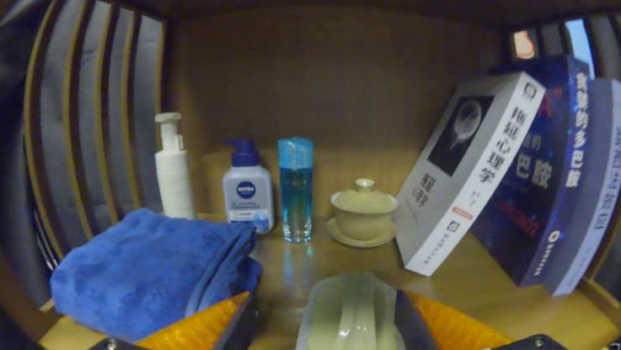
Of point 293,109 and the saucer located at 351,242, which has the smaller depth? Pretty sure it's the saucer located at 351,242.
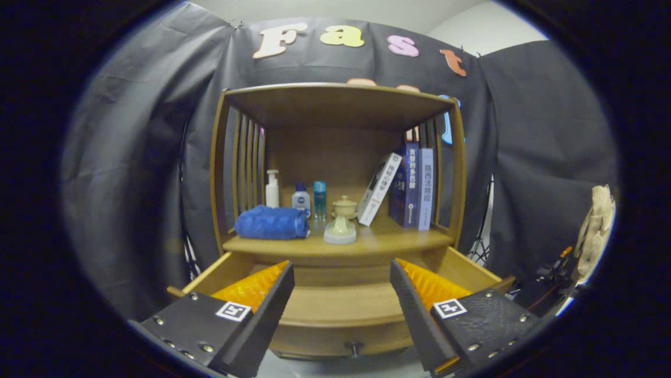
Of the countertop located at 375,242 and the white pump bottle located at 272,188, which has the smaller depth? Pretty sure it's the countertop.
